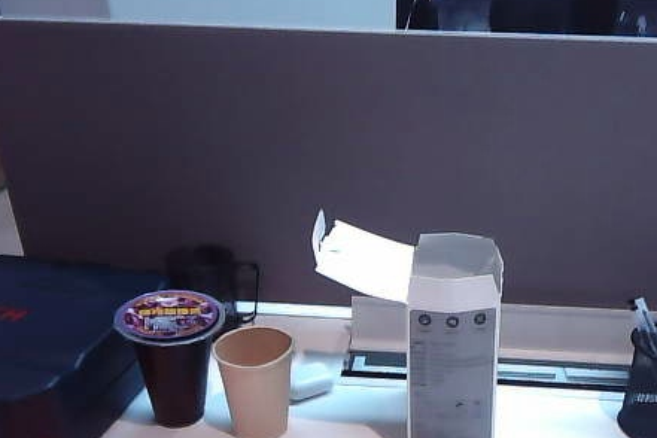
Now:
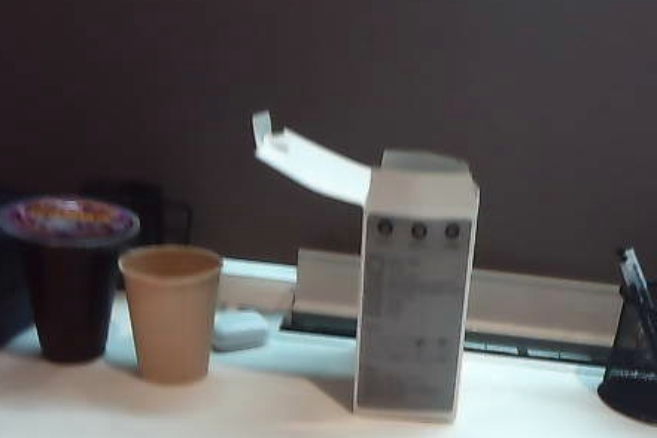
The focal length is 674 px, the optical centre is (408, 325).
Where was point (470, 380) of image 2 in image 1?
[505, 416]
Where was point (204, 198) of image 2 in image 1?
[268, 257]
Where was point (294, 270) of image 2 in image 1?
[349, 310]
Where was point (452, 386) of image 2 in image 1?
[488, 435]
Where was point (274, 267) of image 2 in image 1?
[332, 308]
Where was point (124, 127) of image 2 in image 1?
[196, 203]
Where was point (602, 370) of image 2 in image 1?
[622, 396]
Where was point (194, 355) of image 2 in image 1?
[277, 419]
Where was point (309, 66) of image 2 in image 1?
[349, 142]
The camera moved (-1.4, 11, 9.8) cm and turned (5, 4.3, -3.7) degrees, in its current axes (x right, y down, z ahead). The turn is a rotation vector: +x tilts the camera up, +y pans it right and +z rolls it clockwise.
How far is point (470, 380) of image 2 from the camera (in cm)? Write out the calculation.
In image 1: (505, 416)
Lens distortion: small
Corrected for the turn = (505, 416) rotated by (-5, -4.3, 3.7) degrees = (447, 480)
Parallax in y = 480 - 380 = 100 px
Pixels from centre = 480 - 325 = 155 px
Depth = (focal length × move down - pixels from centre × move ahead) / parallax = (674 × 11 - 155 × 9.8) / 100 = (7414 - 1519) / 100 = 5895 / 100 = 59.0 cm
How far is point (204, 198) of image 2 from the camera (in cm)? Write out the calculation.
In image 1: (268, 257)
Lens distortion: small
Corrected for the turn = (268, 257) rotated by (-5, -4.3, 3.7) degrees = (218, 305)
Parallax in y = 305 - 198 = 107 px
Pixels from centre = 305 - 325 = -20 px
Depth = (focal length × move down - pixels from centre × move ahead) / parallax = (674 × 11 - (-20) × 9.8) / 107 = (7414 - (-196)) / 107 = 7610 / 107 = 71.1 cm
